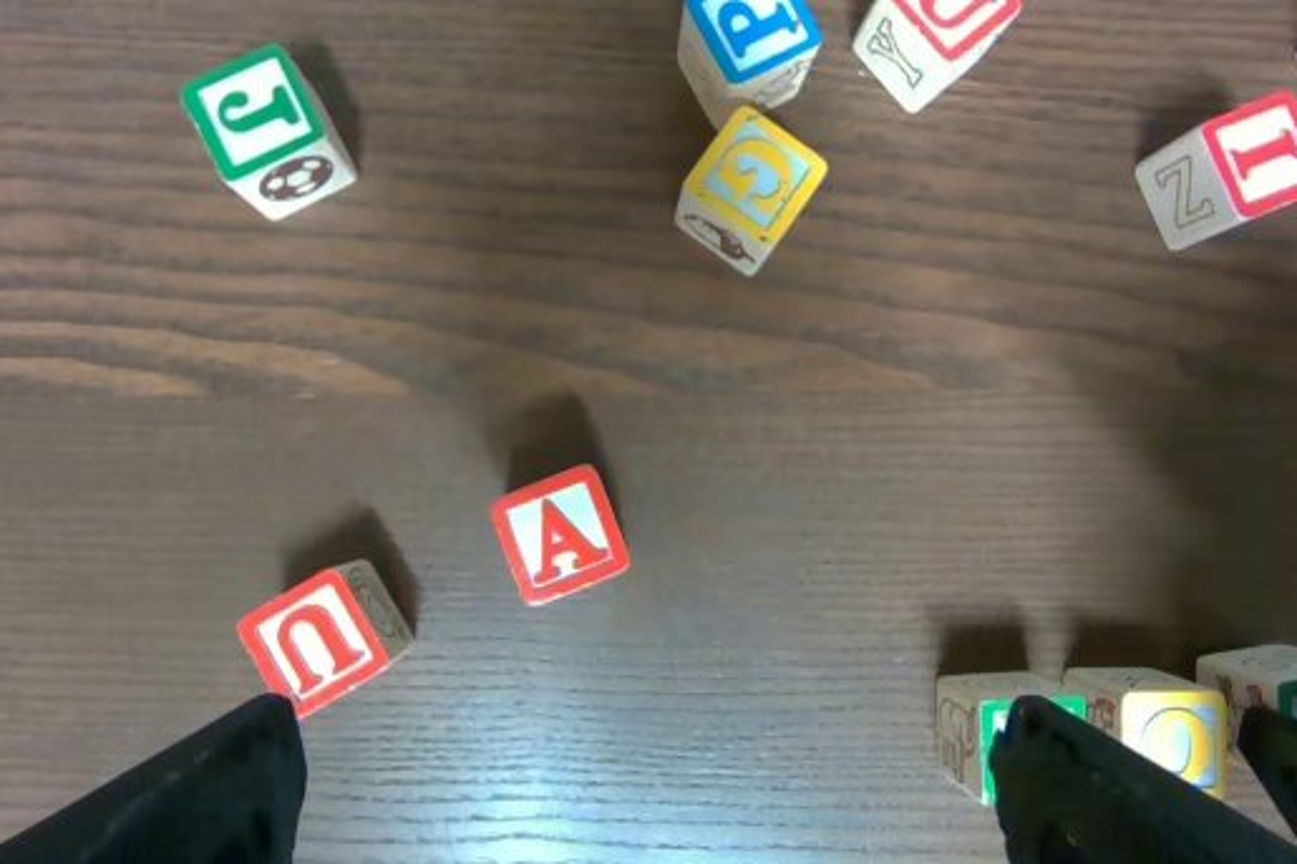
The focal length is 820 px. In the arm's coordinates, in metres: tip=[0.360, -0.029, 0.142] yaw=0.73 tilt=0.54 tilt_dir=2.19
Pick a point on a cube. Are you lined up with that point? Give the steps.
Cube: pixel (562, 535)
Where the gripper would land: (606, 605)
Offset right in the image ≈ -0.013 m
Offset up in the image ≈ 0.022 m
Image right, in the arm's axes = (cos(yaw), sin(yaw)) = (cos(0.73), sin(0.73)) = (0.745, 0.667)
Image up, in the arm's axes = (-sin(yaw), cos(yaw)) = (-0.667, 0.745)
Move = offset right · image right + offset up · image up = -0.013 · (0.745, 0.667) + 0.022 · (-0.667, 0.745) = (-0.024, 0.008) m
Goal = tip + move = (0.360, -0.029) + (-0.024, 0.008) = (0.336, -0.021) m
Length of the move = √((-0.024)² + 0.008²) = 0.025 m
Lined up (within 0.02 m)? 0.025 ≥ 0.02, so no
